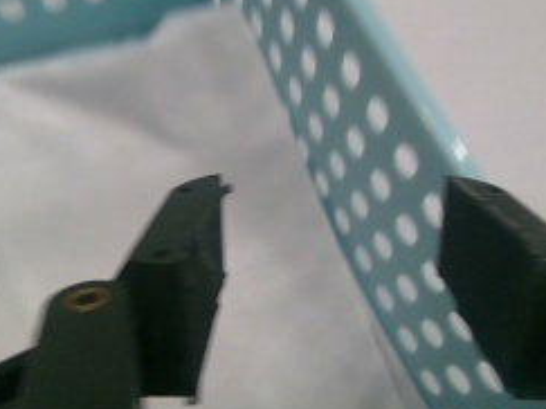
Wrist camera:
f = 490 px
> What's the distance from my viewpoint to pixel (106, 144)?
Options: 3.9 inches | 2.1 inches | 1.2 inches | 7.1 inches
7.1 inches
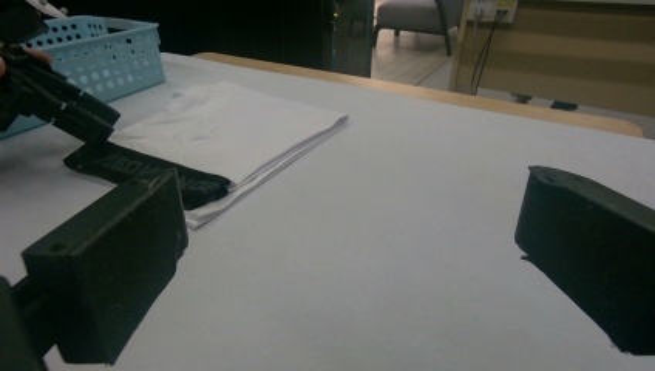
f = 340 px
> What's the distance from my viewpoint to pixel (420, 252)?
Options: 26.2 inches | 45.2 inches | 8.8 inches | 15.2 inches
8.8 inches
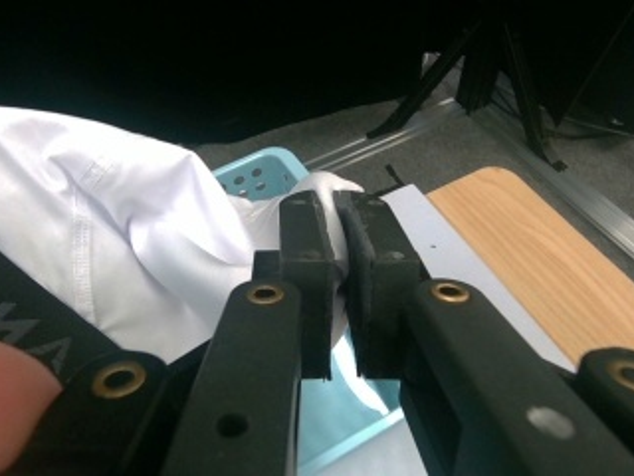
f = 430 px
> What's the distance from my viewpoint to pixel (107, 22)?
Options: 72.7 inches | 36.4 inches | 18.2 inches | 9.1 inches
36.4 inches
